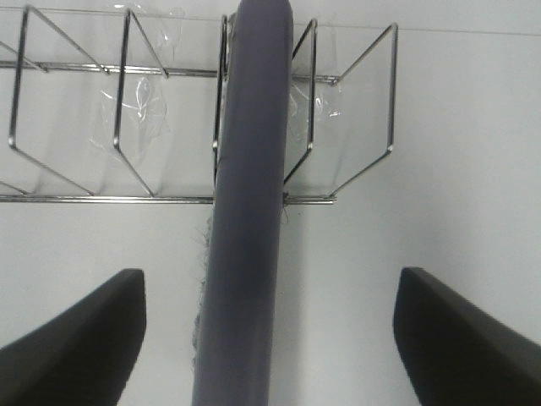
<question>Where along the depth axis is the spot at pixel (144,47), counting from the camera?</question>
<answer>0.276 metres</answer>
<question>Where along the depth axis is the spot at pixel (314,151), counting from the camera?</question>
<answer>0.282 metres</answer>
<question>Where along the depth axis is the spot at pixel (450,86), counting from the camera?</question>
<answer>0.297 metres</answer>
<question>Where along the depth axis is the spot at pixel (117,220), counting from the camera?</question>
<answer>0.262 metres</answer>
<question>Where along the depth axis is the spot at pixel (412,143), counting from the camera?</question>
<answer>0.290 metres</answer>
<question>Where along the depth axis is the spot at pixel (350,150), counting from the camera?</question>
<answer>0.284 metres</answer>
